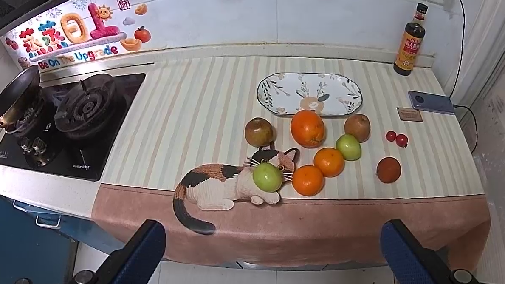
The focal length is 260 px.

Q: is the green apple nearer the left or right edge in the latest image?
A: right
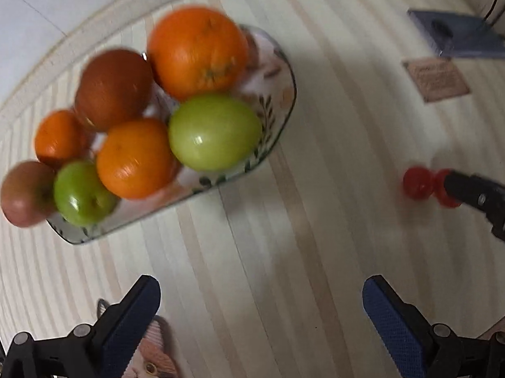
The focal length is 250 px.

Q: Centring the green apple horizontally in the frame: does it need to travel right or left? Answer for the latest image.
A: right
